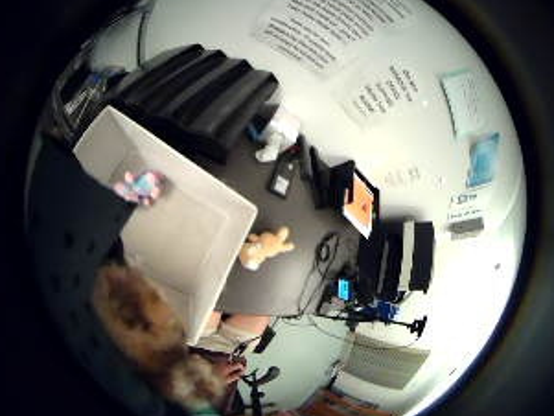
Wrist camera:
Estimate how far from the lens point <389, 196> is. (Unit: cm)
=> 74.5 cm, roughly.
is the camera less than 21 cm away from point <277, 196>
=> No
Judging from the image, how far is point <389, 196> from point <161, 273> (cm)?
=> I'd say 116.3 cm.
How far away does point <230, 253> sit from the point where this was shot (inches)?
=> About 8.4 in.
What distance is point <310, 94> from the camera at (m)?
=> Roughly 0.364 m from the viewpoint.
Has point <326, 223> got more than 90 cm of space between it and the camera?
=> No
